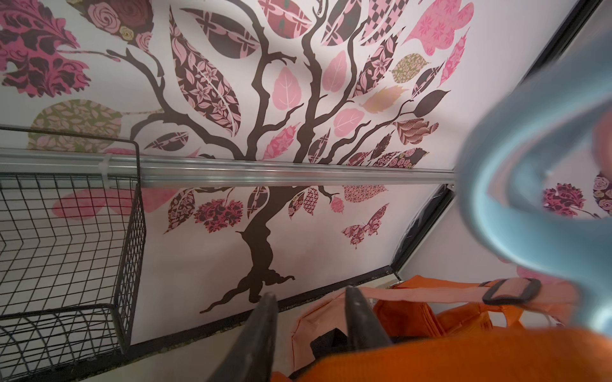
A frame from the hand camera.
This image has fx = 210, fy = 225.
1. Checking: how far is the point at (249, 349) from the point at (327, 60)?
a) 18.5 centimetres
b) 60.1 centimetres
c) 33.3 centimetres
d) 10.3 centimetres
c)
2. Checking: how far is the point at (310, 23) from the point at (292, 63)?
a) 5.0 centimetres
b) 8.4 centimetres
c) 14.1 centimetres
d) 3.0 centimetres
a)
3. Checking: how far is the point at (443, 220) from the point at (409, 152)?
a) 63.6 centimetres
b) 38.5 centimetres
c) 104.8 centimetres
d) 23.4 centimetres
b)
4. Tell me the distance from the viewpoint to the point at (409, 152).
a) 13.7 centimetres
b) 27.2 centimetres
c) 6.9 centimetres
d) 54.1 centimetres
d)
5. Of the point at (443, 220) and the point at (249, 349), is the latter farther from the camera?
a) No
b) Yes
a)
6. Check whether the distance from the camera to the point at (292, 63) is below 20 centimetres.
a) Yes
b) No
b)
